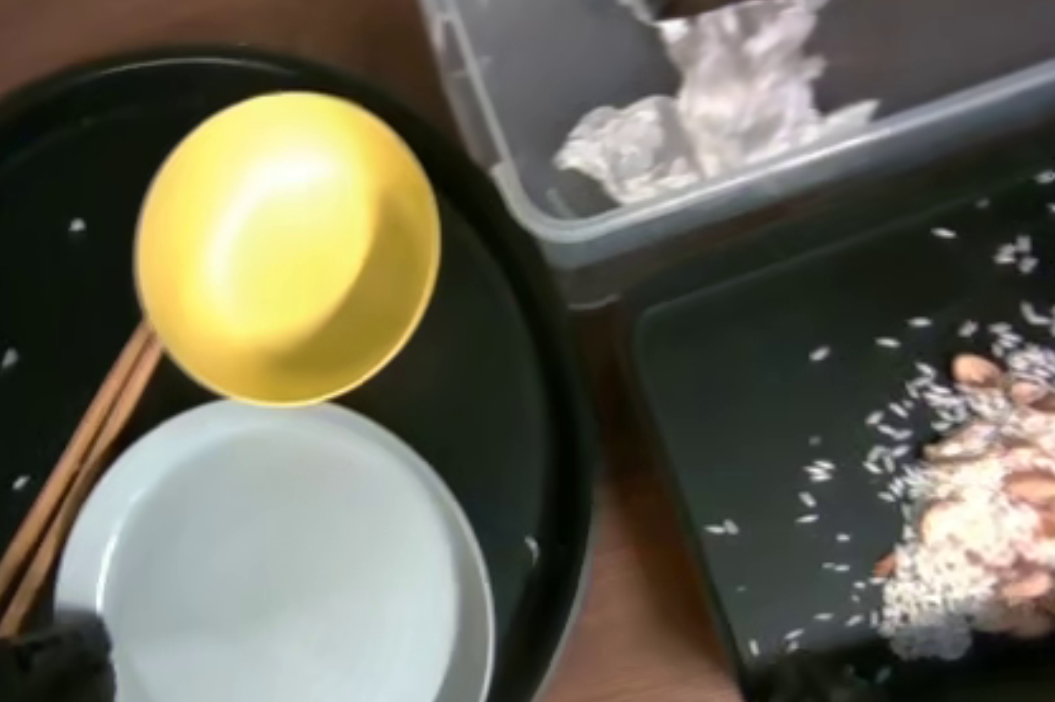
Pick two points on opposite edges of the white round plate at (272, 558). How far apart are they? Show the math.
True size ≈ 17.2 cm
Edges: (107, 623), (493, 623)
Apparent size = 493 - 107 = 386 px
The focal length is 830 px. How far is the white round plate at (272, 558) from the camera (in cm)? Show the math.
Depth = focal length * true size / apparent size = 830 * 17.2 / 386 = 37.0 cm
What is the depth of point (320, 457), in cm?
35.5
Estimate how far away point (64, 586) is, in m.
0.352
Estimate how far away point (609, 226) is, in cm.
24.7
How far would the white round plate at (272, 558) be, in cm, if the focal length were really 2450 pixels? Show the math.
Depth = focal length * true size / apparent size = 2450 * 17.2 / 386 = 109.2 cm
